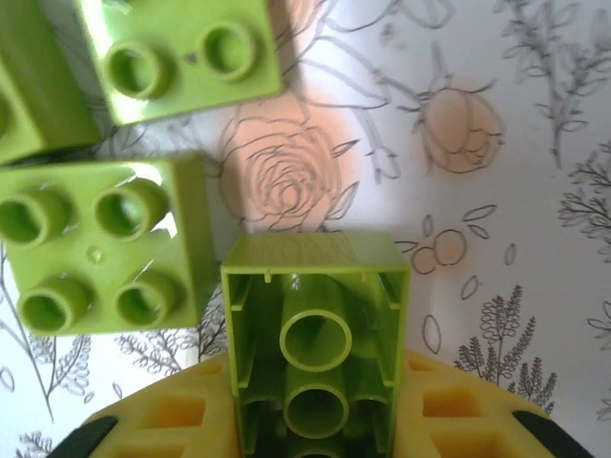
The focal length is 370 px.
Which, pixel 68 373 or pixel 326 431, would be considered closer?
pixel 326 431

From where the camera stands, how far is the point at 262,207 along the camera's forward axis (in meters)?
0.08

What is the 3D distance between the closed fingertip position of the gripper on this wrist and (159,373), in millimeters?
39

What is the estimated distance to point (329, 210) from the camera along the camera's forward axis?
0.08 metres

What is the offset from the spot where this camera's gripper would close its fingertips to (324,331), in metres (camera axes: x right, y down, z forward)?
(0.002, -0.015, -0.019)

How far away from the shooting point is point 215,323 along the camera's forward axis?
3.56 inches

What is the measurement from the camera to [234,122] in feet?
0.25

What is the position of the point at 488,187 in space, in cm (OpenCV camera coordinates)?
(4.0, -0.9, 8.2)

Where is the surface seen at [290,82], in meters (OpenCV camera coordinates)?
(-0.004, -0.030, 0.075)

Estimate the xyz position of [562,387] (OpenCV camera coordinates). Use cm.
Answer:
(6.8, 4.3, 9.9)

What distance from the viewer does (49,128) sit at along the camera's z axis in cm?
6.2

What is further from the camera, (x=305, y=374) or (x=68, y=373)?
(x=68, y=373)

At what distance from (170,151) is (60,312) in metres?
0.04

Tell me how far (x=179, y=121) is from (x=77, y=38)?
0.076 feet

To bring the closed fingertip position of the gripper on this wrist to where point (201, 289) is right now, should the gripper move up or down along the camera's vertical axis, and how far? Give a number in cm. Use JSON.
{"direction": "up", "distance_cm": 2.4}

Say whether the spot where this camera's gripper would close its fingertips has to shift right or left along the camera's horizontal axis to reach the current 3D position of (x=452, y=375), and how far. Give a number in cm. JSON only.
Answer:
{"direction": "right", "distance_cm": 2.8}

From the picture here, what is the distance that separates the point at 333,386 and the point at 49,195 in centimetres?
6.0

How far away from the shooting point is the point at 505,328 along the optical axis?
0.305 ft

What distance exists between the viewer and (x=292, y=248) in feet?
0.24

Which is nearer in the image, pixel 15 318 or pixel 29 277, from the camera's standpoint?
pixel 29 277

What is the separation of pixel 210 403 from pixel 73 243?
3.7 centimetres

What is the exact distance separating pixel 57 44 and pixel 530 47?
0.09 meters

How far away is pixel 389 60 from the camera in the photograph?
7.5 centimetres

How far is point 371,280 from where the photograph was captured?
78 mm

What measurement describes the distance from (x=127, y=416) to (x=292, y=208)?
0.05 metres
